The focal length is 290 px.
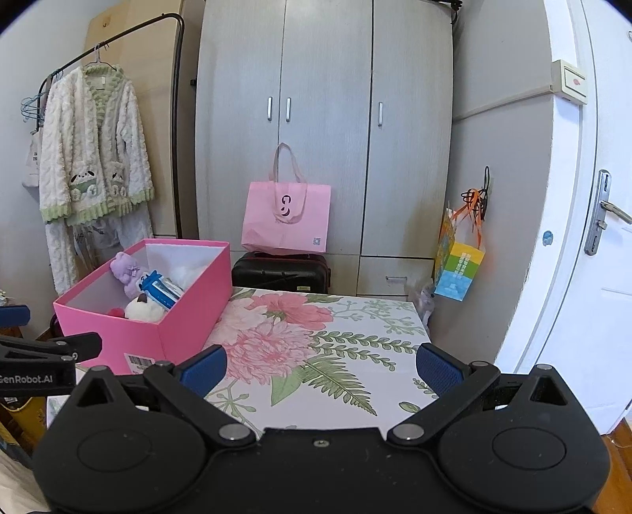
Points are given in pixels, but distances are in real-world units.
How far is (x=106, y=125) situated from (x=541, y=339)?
167.6 centimetres

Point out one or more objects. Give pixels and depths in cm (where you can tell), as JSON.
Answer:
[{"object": "box", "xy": [166, 312]}, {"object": "white door", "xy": [593, 237]}, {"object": "black suitcase", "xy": [281, 273], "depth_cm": 103.2}, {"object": "colourful bag", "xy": [458, 265], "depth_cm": 80.7}, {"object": "grey wardrobe", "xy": [324, 131], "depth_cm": 103.1}]

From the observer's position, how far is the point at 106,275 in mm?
418

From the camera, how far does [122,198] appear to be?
1010 millimetres

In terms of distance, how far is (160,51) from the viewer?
0.909 metres

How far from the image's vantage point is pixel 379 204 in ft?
3.782

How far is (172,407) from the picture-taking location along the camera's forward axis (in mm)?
63

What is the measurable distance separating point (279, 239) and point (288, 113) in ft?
1.622

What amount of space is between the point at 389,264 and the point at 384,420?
3.286 feet

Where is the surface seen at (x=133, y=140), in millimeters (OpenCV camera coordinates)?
(-795, -593, 967)

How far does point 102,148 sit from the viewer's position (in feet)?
2.775

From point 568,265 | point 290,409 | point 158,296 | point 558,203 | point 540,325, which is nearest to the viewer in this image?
point 290,409

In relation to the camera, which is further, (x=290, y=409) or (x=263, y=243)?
(x=263, y=243)

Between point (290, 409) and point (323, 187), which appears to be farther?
point (323, 187)

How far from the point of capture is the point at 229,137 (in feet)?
3.383

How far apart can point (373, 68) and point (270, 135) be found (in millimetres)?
492

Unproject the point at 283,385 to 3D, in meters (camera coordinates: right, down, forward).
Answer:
(-0.048, 0.140, 0.371)

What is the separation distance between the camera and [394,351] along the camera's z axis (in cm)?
44.9
